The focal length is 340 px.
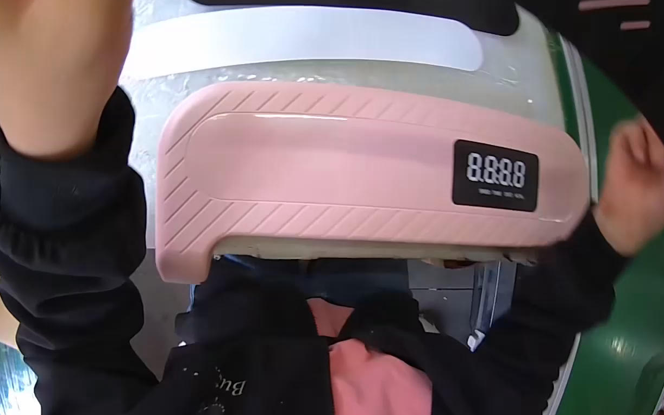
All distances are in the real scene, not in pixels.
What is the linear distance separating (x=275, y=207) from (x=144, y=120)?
17.5cm

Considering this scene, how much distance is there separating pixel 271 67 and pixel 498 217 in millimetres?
270

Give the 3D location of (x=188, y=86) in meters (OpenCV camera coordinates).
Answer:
(-0.142, -0.127, 0.305)

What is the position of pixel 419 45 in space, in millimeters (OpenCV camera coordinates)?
(105, -182, 340)

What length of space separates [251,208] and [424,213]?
0.149 m

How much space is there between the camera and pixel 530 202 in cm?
30.8

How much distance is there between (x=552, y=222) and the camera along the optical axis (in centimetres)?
31.9

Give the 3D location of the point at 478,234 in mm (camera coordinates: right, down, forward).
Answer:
(143, 23, 302)

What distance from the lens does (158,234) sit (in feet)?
0.865

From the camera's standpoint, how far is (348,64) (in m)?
0.333

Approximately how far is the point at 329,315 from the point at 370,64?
0.308 metres

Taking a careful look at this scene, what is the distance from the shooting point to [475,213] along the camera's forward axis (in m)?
0.298

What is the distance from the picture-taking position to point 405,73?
13.40 inches

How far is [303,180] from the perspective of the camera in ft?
0.896

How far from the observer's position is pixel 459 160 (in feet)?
0.956

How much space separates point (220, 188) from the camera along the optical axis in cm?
26.5

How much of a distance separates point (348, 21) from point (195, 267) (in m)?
0.299
